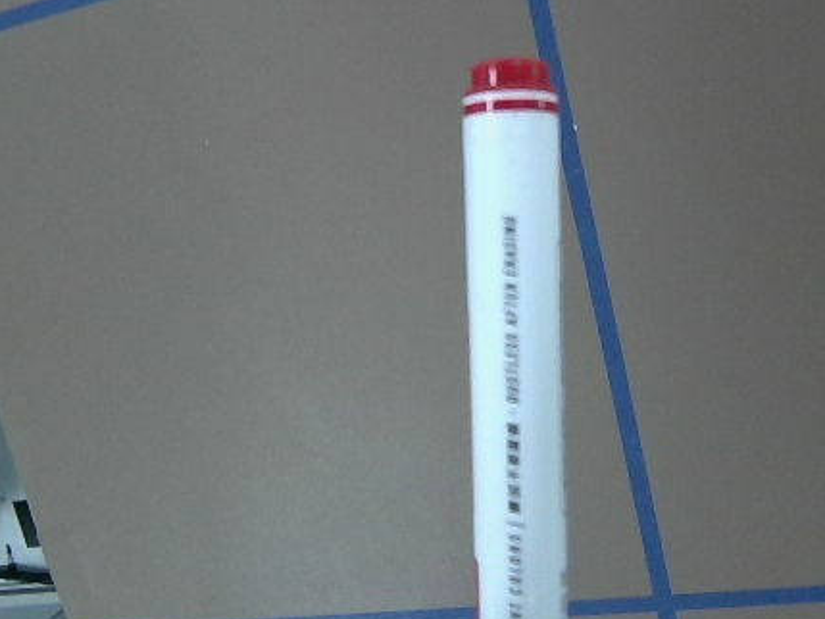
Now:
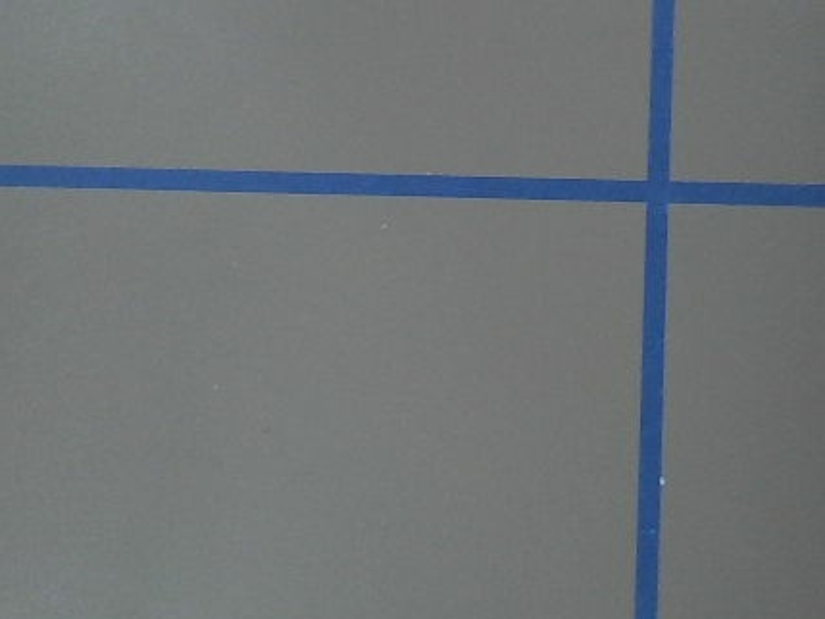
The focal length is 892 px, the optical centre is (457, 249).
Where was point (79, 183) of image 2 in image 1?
[55, 12]
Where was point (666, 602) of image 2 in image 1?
[599, 232]
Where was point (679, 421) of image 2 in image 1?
[577, 77]
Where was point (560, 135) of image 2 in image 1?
out of view
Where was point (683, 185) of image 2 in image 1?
out of view
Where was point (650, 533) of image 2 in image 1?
[574, 178]
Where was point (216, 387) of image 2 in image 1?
[205, 147]
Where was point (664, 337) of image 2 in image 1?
[547, 5]
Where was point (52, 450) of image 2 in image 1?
[109, 226]
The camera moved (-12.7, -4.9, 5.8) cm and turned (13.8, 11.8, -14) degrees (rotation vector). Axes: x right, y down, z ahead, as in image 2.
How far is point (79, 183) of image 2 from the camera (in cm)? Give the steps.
Same point in image 1: (55, 12)
Lens distortion: small
Corrected for the turn = (55, 12) rotated by (-13.8, -11.8, 14) degrees = (-112, 99)
Disparity in x = -112 - 79 = -191 px
Pixels from centre = -112 - 457 = -569 px
Depth = (focal length * move right - pixels from centre * move ahead) / disparity = (892 * (-12.7) - (-569) * 5.8) / (-191) = (-11328.4 - (-3300.2)) / (-191) = -8028.2 / (-191) = 42.0 cm
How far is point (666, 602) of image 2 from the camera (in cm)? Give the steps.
Same point in image 1: (599, 232)
Lens distortion: small
Corrected for the turn = (599, 232) rotated by (-13.8, -11.8, 14) degrees = (390, 461)
Disparity in x = 390 - 666 = -276 px
Pixels from centre = 390 - 457 = -67 px
Depth = (focal length * move right - pixels from centre * move ahead) / disparity = (892 * (-12.7) - (-67) * 5.8) / (-276) = (-11328.4 - (-388.6)) / (-276) = -10939.8 / (-276) = 39.6 cm
